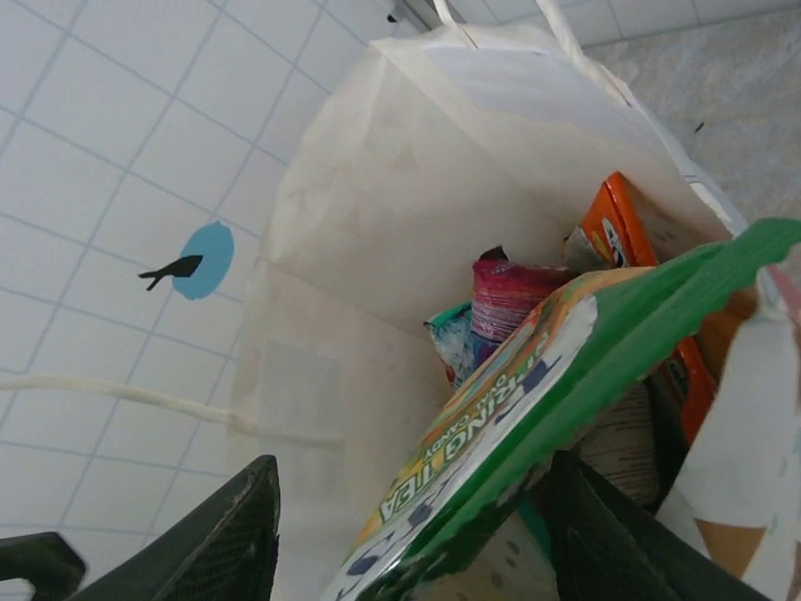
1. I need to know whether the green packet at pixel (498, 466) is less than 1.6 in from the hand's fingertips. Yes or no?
yes
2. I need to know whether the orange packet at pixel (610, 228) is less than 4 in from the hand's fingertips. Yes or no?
no
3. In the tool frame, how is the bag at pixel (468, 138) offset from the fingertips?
right: 1.1 in, up: 1.5 in, forward: 7.3 in
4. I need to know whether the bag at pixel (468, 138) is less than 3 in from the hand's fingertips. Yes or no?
no
